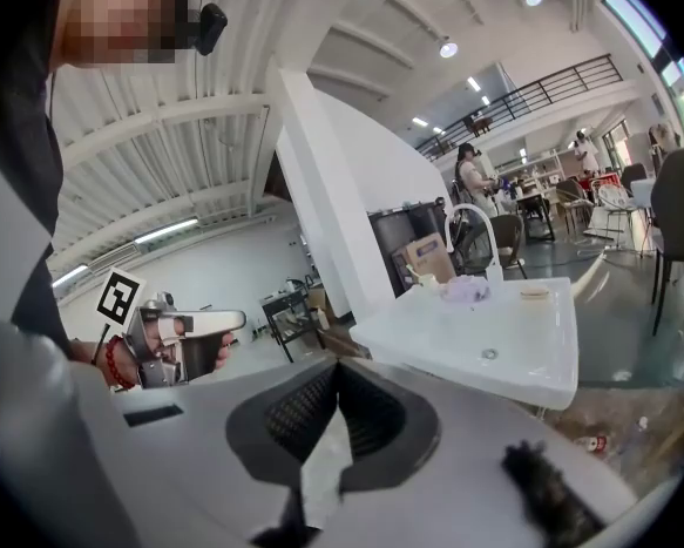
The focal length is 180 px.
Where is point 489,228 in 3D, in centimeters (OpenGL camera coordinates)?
(48.6, 14.7, -47.3)

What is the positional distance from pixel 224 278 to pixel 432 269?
4.179 metres

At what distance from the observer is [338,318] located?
212.9 cm

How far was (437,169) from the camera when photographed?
375.5cm

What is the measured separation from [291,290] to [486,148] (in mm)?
6369

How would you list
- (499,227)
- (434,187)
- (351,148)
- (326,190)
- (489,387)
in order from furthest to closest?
1. (434,187)
2. (351,148)
3. (499,227)
4. (326,190)
5. (489,387)

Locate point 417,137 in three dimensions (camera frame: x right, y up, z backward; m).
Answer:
(2.681, 4.820, -5.063)

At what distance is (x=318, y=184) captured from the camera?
100.2 centimetres

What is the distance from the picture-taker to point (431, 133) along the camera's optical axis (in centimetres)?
481.3

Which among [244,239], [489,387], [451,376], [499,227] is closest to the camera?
[489,387]

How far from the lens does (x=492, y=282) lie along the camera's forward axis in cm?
52.6

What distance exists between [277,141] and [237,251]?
2.948 meters

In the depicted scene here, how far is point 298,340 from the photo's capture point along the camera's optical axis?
9.195 feet

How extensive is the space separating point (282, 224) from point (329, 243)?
3795 mm

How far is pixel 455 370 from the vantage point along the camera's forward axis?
1.085ft

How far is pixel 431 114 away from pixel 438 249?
6117 millimetres

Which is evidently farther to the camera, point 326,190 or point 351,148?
point 351,148

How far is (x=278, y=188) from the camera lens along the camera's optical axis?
2910 millimetres

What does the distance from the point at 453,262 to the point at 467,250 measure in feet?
2.182

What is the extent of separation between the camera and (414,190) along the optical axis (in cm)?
292.2

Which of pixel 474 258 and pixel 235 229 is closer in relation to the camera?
pixel 474 258

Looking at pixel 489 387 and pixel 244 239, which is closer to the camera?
pixel 489 387

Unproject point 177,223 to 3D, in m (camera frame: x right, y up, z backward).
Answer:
(-2.781, 0.837, -2.289)
